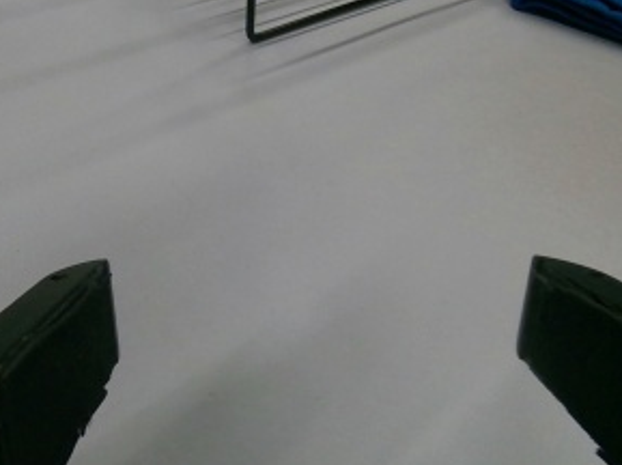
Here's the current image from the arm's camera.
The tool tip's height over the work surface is 0.04 m.
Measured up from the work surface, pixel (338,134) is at 0.00 m.
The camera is 0.13 m above the work surface.
